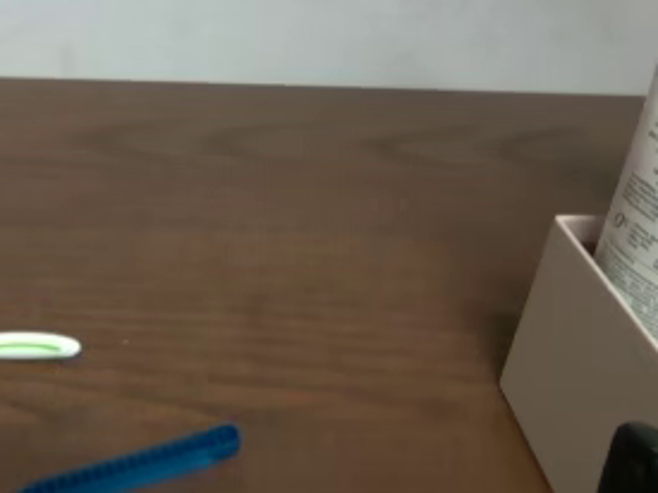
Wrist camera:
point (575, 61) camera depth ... 66.5 centimeters
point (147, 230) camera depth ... 43.2 centimeters
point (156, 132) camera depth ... 52.9 centimeters
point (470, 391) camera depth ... 36.7 centimeters
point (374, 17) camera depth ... 60.6 centimeters
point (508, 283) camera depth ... 44.1 centimeters
